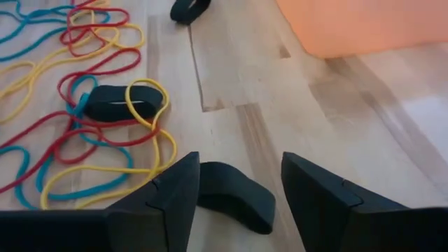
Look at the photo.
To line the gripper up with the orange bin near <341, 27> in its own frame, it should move 10.4cm to the right and 6.7cm up.
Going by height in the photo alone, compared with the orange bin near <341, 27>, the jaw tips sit lower.
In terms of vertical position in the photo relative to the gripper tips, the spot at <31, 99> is further up.
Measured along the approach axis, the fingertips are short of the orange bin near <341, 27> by 14.3cm.
